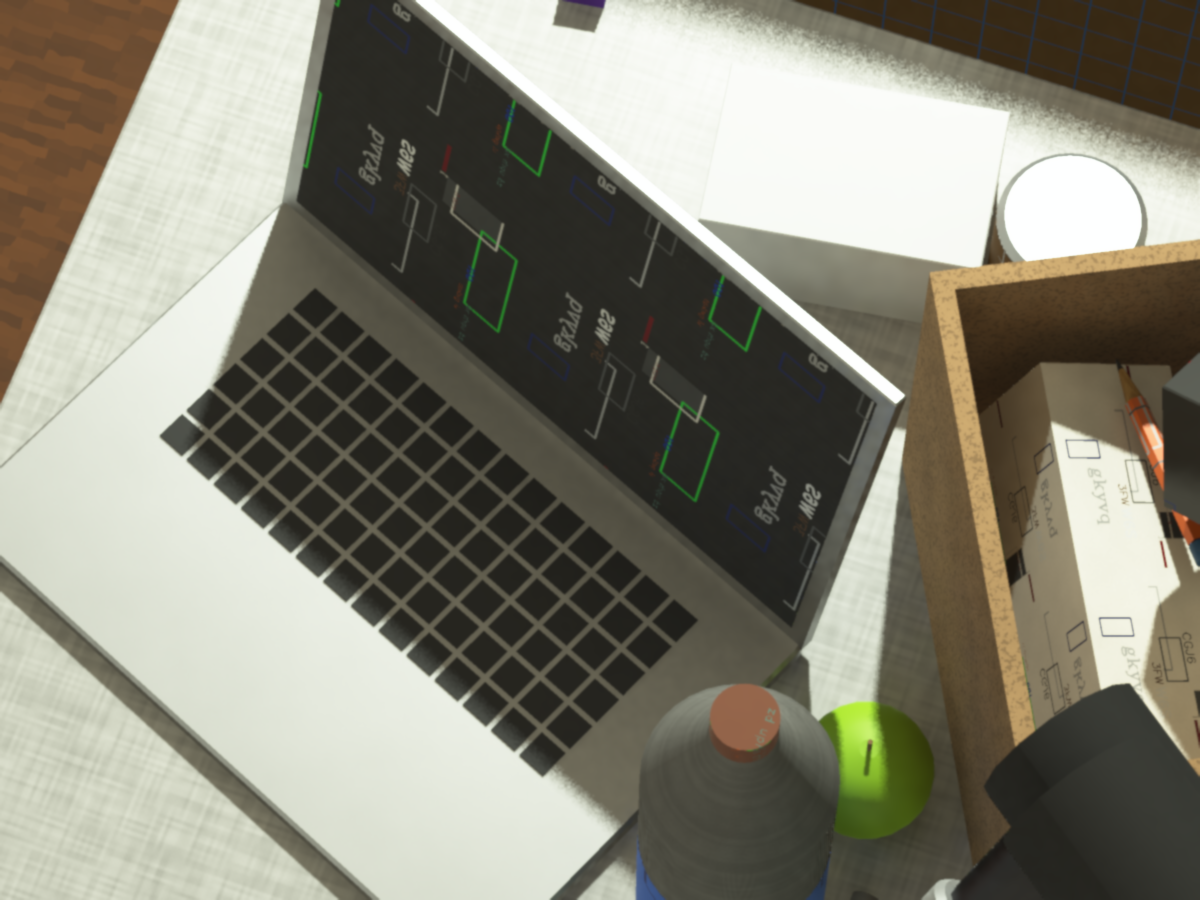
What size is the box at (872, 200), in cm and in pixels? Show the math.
Actual size ≈ 14.2 cm
Edges: (708, 171), (990, 222)
Size in the image = √((990 − 708)² + (222 − 171)²) = 287 px
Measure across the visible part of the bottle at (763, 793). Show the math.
Actual size ≈ 8.7 cm
Edges: (639, 790), (838, 796)
Size in the image = √((838 − 639)² + (796 − 790)²) = 199 px
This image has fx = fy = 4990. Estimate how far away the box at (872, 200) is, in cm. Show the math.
Distance from the camera = focal length × actual size ÷ size in the image = 4990 × 14.2 ÷ 287 = 246.9 cm
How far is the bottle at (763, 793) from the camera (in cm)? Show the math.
Distance from the camera = focal length × actual size ÷ size in the image = 4990 × 8.7 ÷ 199 = 218.2 cm
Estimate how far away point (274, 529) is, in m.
2.469
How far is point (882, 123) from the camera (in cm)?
249.0
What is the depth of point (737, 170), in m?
2.479
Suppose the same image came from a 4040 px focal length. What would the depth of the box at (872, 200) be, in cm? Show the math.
Distance from the camera = focal length × actual size ÷ size in the image = 4040 × 14.2 ÷ 287 = 199.9 cm
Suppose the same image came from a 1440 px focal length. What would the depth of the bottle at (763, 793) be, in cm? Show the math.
Distance from the camera = focal length × actual size ÷ size in the image = 1440 × 8.7 ÷ 199 = 63.0 cm
